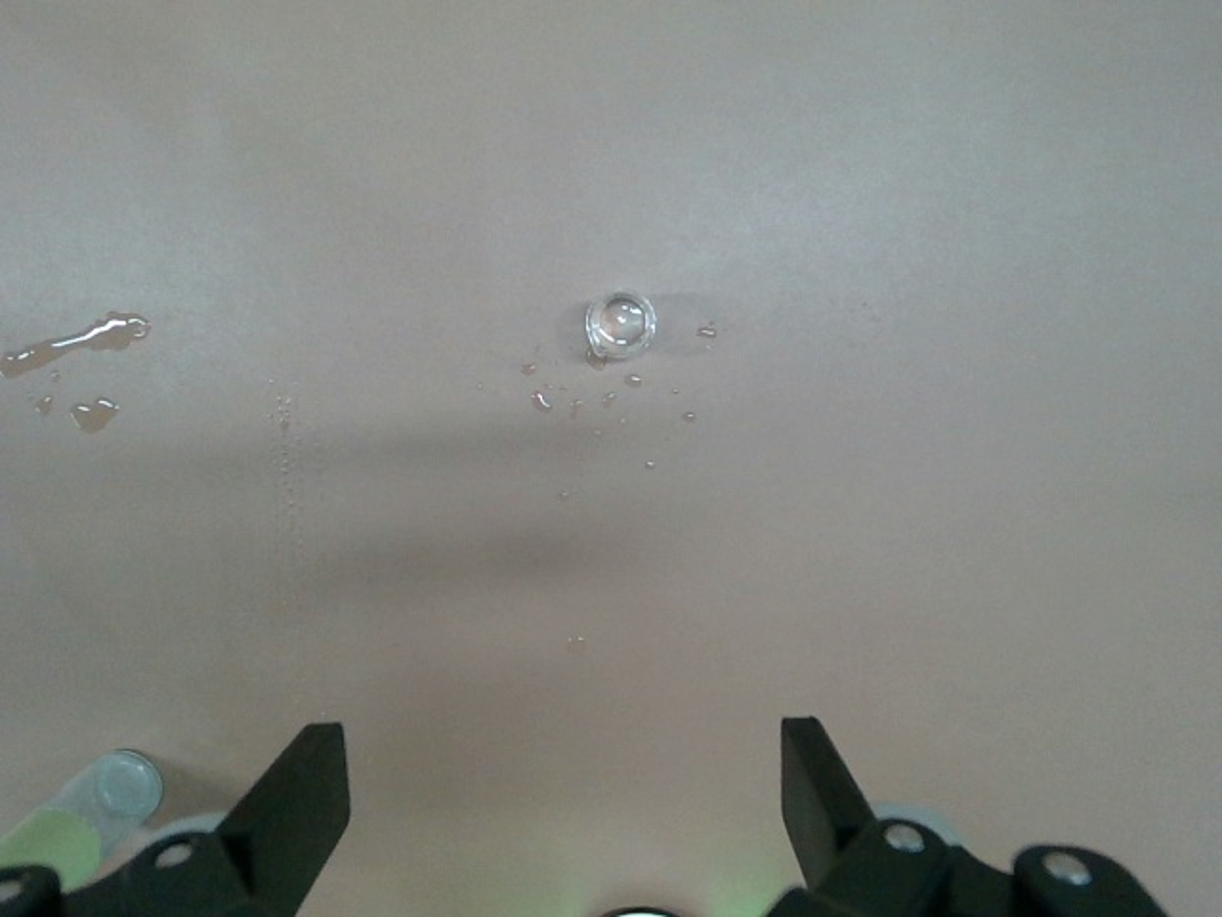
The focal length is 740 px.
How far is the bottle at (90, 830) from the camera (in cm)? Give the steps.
True size: about 6.7 cm
Endpoints: (59, 793), (108, 852)
Apparent size = sqrt((108 - 59)^2 + (852 - 793)^2) = 77 px
Distance = focal length * true size / apparent size = 740 * 6.7 / 77 = 64.4 cm
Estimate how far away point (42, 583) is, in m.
0.659
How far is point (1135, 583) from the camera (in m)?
0.626
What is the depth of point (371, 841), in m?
0.698
